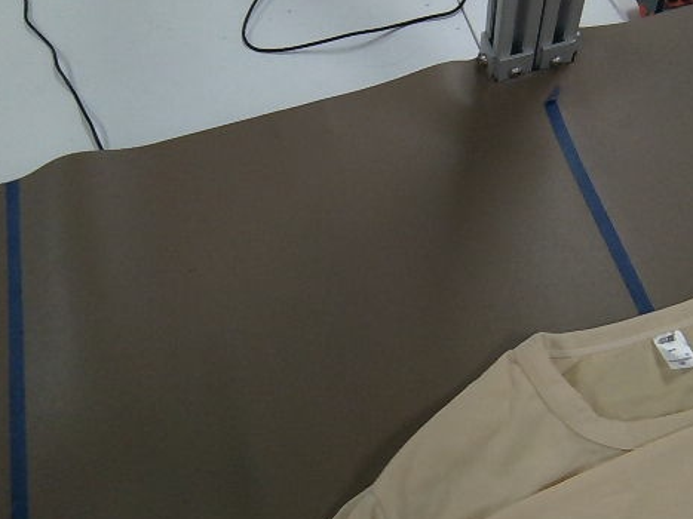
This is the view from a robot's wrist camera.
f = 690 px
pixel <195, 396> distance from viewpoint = 43.4cm
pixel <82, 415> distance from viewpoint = 43.8cm
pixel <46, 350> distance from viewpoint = 46.2cm
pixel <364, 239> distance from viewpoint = 47.1cm
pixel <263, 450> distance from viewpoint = 41.3cm
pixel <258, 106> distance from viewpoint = 67.0cm
